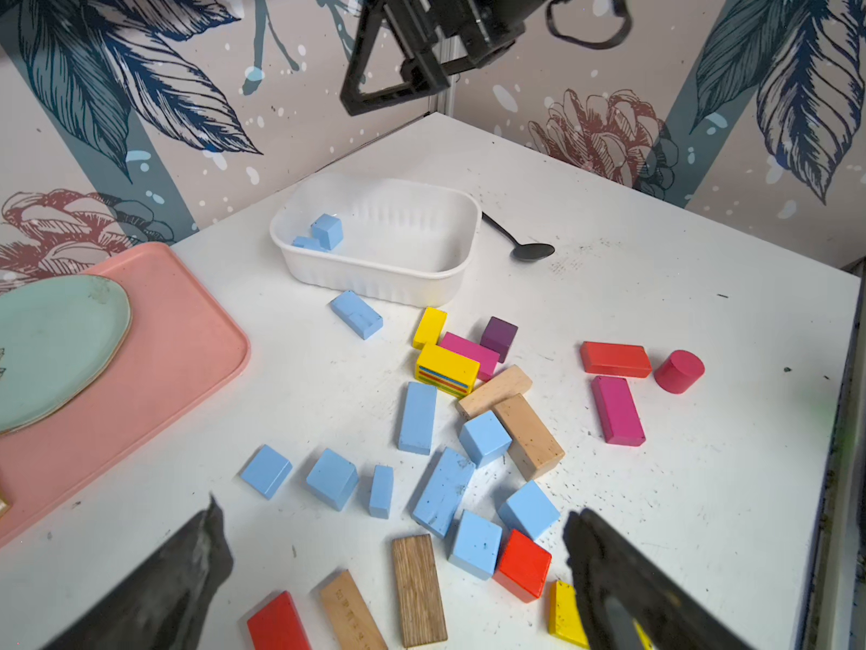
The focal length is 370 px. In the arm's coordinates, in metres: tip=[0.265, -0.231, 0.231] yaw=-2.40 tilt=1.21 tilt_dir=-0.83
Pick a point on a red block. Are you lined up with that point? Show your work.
Red block: at (523, 564)
Where the gripper would land if lowered vertically: (391, 620)
Gap right in the image ≈ 0.092 m
Gap up in the image ≈ 0.026 m
Image right, in the arm's axes = (cos(yaw), sin(yaw)) = (cos(-2.40), sin(-2.40)) = (-0.737, -0.675)
Image up, in the arm's axes = (-sin(yaw), cos(yaw)) = (0.675, -0.737)
Move = gap right × image right + gap up × image up = 0.092 × (-0.737, -0.675) + 0.026 × (0.675, -0.737) = (-0.050, -0.081) m
Goal = tip + move = (0.265, -0.231) + (-0.050, -0.081) = (0.215, -0.312) m
Distance to move = √((-0.050)² + (-0.081)²) = 0.095 m
Lined up (within 0.02 m)? 0.095 ≥ 0.02, so no
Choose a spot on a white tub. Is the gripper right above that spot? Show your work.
White tub: at (375, 279)
Where the gripper would land if lowered vertically: (391, 620)
Gap right in the image ≈ -0.018 m
Gap up in the image ≈ 0.287 m
Image right, in the arm's axes = (cos(yaw), sin(yaw)) = (cos(-2.40), sin(-2.40)) = (-0.737, -0.675)
Image up, in the arm's axes = (-sin(yaw), cos(yaw)) = (0.675, -0.737)
Move = gap right × image right + gap up × image up = -0.018 × (-0.737, -0.675) + 0.287 × (0.675, -0.737) = (0.207, -0.199) m
Goal = tip + move = (0.265, -0.231) + (0.207, -0.199) = (0.472, -0.430) m
Distance to move = √(0.207² + (-0.199)²) = 0.287 m
Lined up (within 0.02 m)? 0.287 ≥ 0.02, so no
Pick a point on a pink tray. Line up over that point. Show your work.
Pink tray: at (144, 382)
Where the gripper would land if lowered vertically: (391, 620)
Gap right in the image ≈ -0.254 m
Gap up in the image ≈ 0.181 m
Image right, in the arm's axes = (cos(yaw), sin(yaw)) = (cos(-2.40), sin(-2.40)) = (-0.737, -0.675)
Image up, in the arm's axes = (-sin(yaw), cos(yaw)) = (0.675, -0.737)
Move = gap right × image right + gap up × image up = -0.254 × (-0.737, -0.675) + 0.181 × (0.675, -0.737) = (0.309, 0.038) m
Goal = tip + move = (0.265, -0.231) + (0.309, 0.038) = (0.574, -0.193) m
Distance to move = √(0.309² + 0.038²) = 0.311 m
Lined up to begin with (within 0.02 m)? 0.311 ≥ 0.02, so no
